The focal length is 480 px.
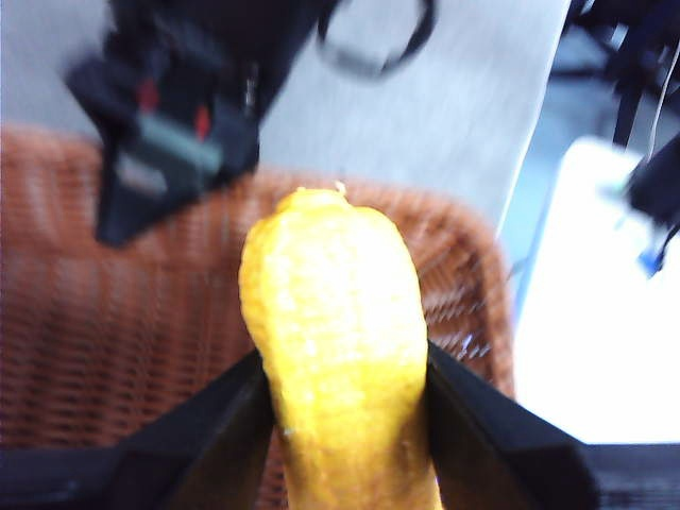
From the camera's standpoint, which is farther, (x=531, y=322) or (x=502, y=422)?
(x=531, y=322)

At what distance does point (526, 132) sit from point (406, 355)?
0.393 metres

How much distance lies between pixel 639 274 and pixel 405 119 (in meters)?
0.229

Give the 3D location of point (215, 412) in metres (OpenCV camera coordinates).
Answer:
(-0.025, 0.029, 0.090)

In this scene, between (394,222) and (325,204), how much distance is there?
170mm

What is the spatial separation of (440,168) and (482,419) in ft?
1.115

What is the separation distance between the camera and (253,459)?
0.106 meters

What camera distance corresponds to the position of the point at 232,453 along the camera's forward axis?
0.092m

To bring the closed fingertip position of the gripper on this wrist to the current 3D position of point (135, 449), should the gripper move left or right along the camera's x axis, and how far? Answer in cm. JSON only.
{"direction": "left", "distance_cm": 3.1}

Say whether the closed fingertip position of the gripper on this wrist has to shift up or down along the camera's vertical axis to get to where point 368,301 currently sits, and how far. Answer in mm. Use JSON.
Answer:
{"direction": "up", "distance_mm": 18}

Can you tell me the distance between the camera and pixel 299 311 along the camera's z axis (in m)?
0.096

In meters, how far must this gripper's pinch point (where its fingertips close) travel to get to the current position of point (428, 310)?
0.157

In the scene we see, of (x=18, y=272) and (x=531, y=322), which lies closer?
(x=18, y=272)

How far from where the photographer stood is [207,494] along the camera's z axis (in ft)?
0.270

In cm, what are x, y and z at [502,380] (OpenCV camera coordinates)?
(7.5, 6.1, 23.6)

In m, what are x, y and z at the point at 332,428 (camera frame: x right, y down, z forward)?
(-0.003, 0.035, 0.099)

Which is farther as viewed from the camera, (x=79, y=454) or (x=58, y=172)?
(x=58, y=172)

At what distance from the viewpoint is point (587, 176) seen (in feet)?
1.375

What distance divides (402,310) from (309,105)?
0.352 meters

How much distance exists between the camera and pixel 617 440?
33.2 cm

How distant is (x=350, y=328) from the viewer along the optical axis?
9.7 cm

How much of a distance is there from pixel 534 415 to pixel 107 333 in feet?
0.789

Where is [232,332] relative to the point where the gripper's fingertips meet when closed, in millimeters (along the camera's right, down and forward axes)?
(-68, 17, 149)

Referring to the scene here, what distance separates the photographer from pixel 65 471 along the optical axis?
0.054 m

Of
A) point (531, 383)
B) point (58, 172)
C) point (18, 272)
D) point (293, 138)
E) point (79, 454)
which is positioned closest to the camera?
point (79, 454)

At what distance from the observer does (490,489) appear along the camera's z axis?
0.082 m

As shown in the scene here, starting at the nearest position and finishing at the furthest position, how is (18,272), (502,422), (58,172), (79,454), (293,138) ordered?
(79,454), (502,422), (58,172), (18,272), (293,138)
